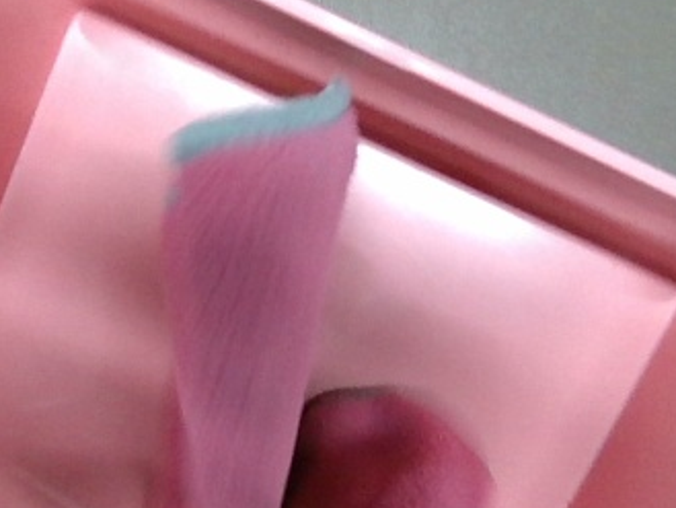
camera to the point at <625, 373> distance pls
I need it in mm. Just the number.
274
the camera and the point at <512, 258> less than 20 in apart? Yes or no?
Yes
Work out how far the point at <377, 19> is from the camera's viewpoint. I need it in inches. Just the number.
10.1
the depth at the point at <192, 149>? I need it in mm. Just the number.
210
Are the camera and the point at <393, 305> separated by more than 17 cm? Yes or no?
Yes
